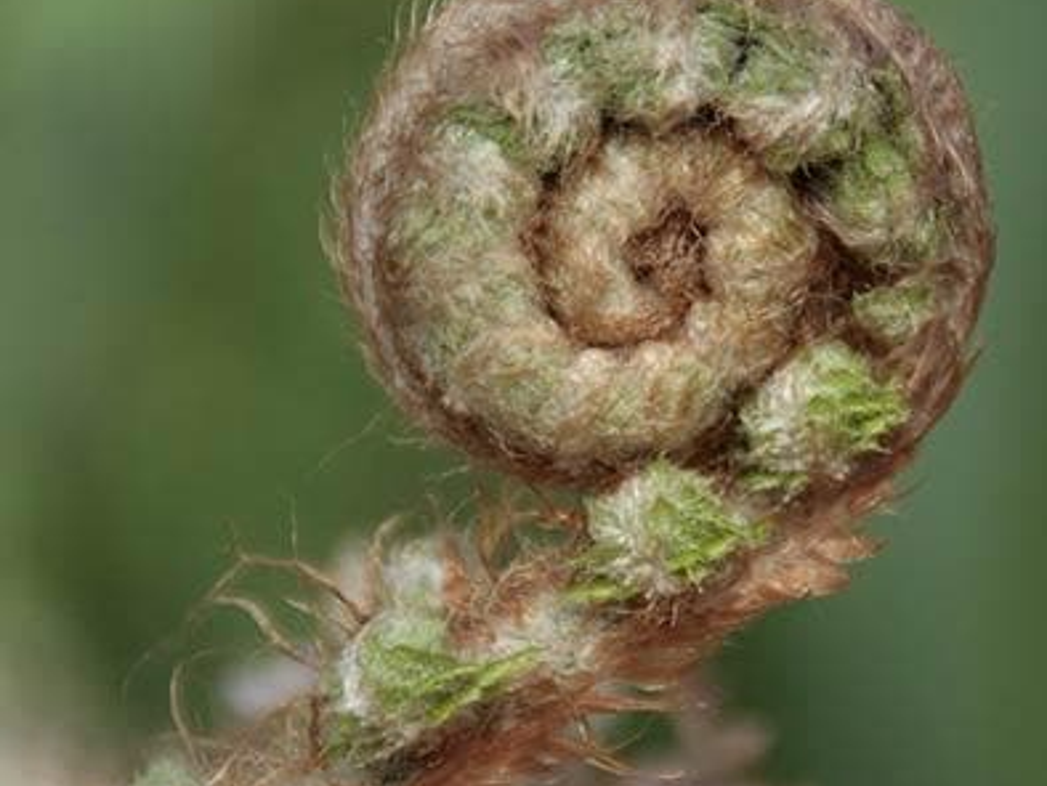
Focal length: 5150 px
What's the distance from my viewpoint to the coiled fiddlehead spiral at (670, 216)? (Unit: inches) -> Around 8.0 inches.
